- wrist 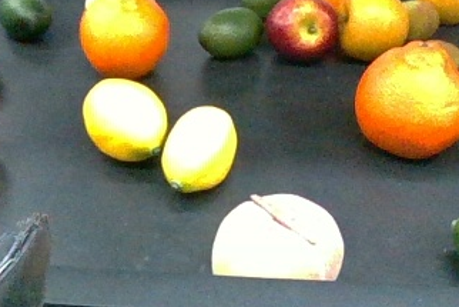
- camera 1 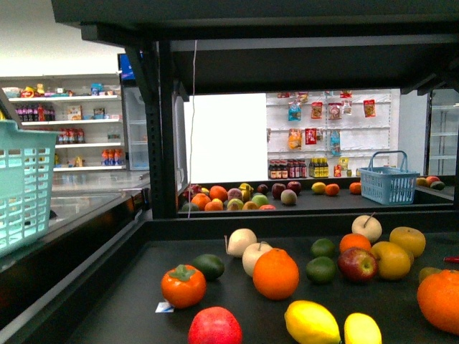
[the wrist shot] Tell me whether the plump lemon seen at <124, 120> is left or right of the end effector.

Left

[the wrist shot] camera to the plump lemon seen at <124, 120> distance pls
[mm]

~482 mm

